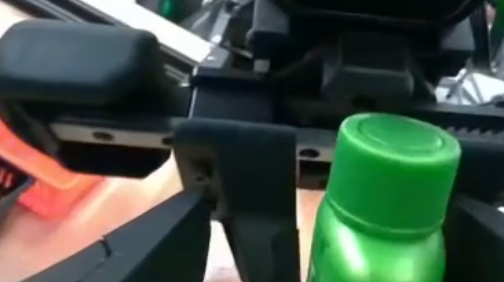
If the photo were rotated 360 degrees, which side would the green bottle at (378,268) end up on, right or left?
Right

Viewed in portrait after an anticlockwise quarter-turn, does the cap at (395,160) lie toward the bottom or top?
Top

